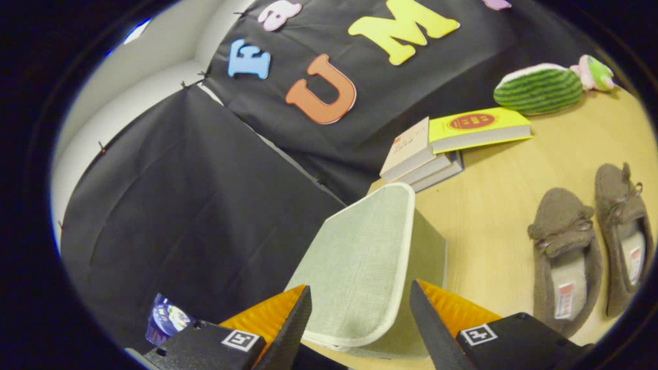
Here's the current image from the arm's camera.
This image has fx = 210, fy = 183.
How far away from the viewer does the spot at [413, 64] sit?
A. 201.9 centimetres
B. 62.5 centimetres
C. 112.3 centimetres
B
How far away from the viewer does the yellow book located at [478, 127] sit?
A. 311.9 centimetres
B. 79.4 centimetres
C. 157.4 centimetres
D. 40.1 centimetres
D
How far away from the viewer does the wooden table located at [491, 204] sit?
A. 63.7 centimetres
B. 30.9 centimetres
B
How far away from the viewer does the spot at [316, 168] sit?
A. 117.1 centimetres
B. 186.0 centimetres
A
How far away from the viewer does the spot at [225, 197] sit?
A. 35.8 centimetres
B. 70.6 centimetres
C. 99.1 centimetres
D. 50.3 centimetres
C
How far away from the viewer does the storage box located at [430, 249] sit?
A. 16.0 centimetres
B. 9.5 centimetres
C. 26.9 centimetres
C
